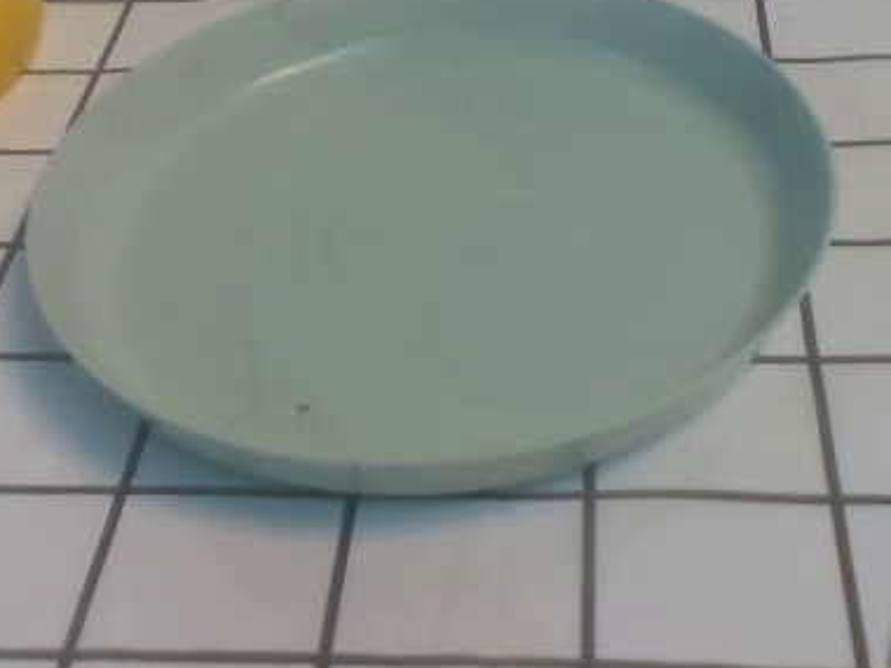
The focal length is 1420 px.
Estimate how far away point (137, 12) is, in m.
0.470
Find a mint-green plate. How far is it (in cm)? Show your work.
Location: (409, 233)
Endpoints: (29, 232), (826, 232)
Size in the image = 826 - 29 = 797 px
True size ~ 19.5 cm
Distance = focal length * true size / size in the image = 1420 * 19.5 / 797 = 34.7 cm
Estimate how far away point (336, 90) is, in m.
0.419
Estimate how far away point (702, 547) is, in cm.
29.2
